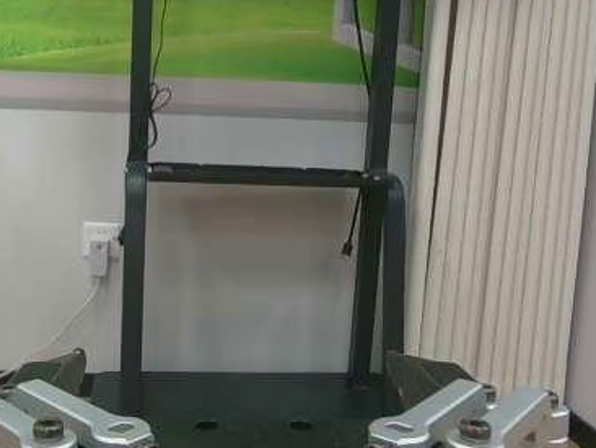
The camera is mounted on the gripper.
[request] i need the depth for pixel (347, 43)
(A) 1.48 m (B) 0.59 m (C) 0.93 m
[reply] A
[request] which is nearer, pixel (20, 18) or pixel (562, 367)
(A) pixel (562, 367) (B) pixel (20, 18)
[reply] B
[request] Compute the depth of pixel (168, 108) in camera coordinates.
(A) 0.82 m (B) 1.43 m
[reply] B
